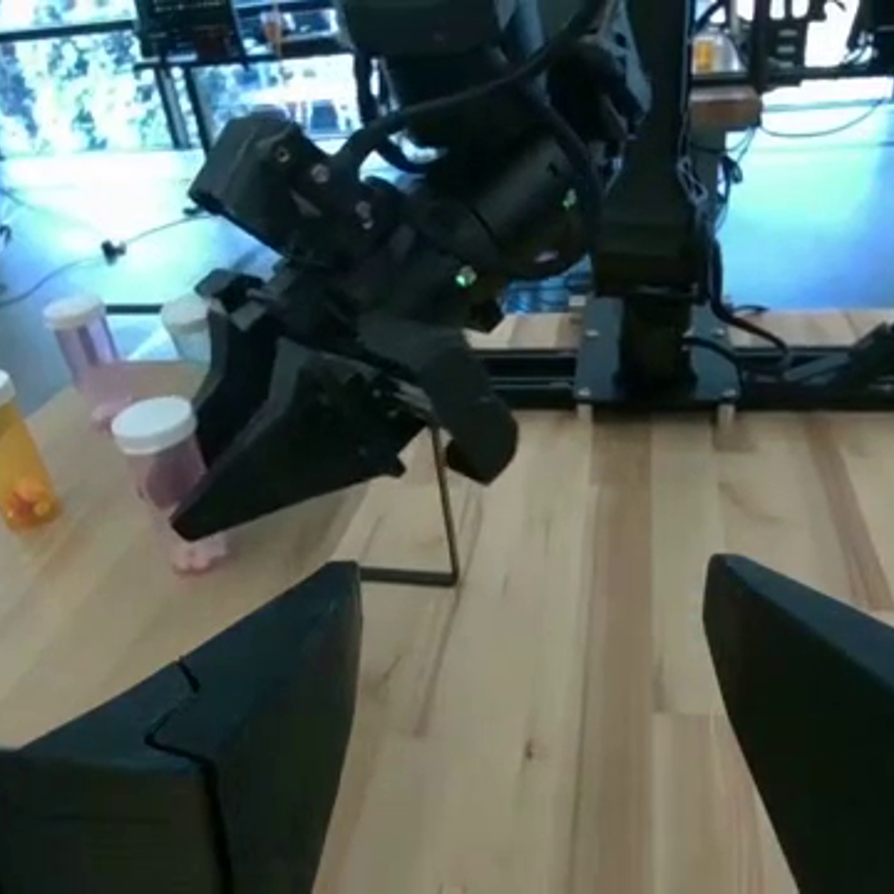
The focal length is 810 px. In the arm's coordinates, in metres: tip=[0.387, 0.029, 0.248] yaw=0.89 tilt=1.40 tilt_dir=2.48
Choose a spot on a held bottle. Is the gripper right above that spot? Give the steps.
Held bottle: at (165, 473)
Spot straight below the gripper: below the picture
Gap right in the picture ~ -0.125 m
Gap up in the picture ~ 0.164 m
Picture right, in the arm's axes = (cos(yaw), sin(yaw)) = (cos(0.89), sin(0.89)) = (0.629, 0.777)
Picture up, in the arm's axes = (-sin(yaw), cos(yaw)) = (-0.777, 0.629)
Move = gap right * picture right + gap up * picture up = -0.125 * (0.629, 0.777) + 0.164 * (-0.777, 0.629) = (-0.206, 0.006) m
Goal = tip + move = (0.387, 0.029) + (-0.206, 0.006) = (0.181, 0.035) m
Distance to move = sqrt((-0.206)**2 + 0.006**2) = 0.206 m
Lined up (within 0.02 m)? 0.206 >= 0.02, so no
